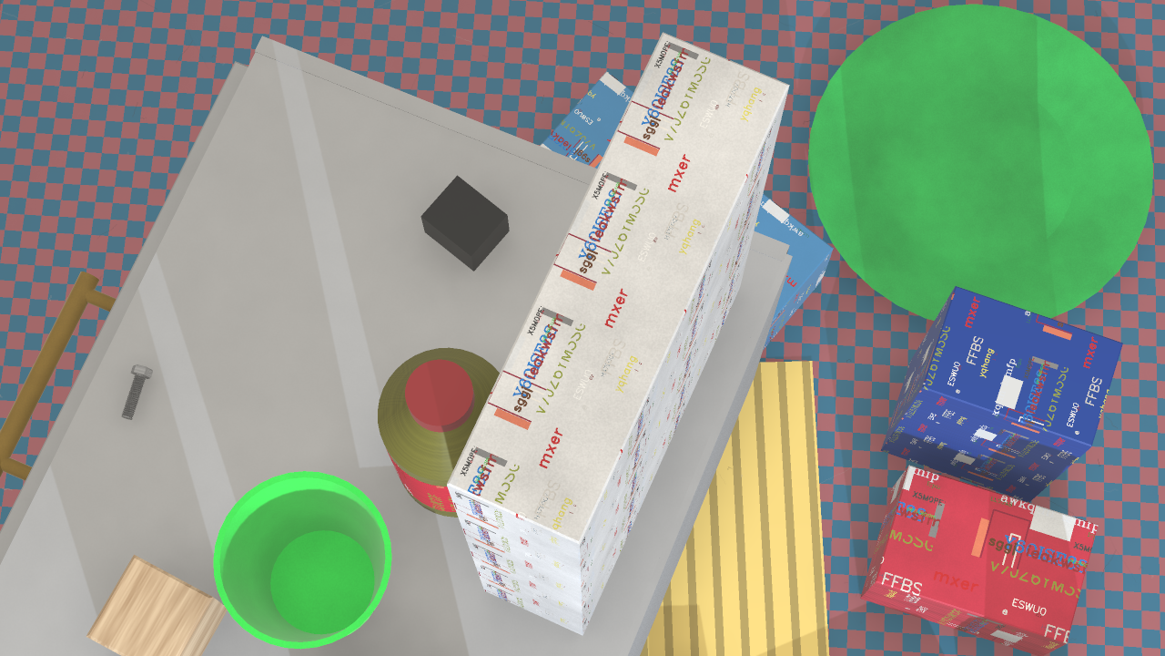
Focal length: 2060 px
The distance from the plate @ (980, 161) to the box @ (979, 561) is 1 ft.
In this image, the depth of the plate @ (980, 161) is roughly 4 ft.
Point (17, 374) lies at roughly 4 ft from the camera.
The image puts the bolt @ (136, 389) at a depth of 3 ft.
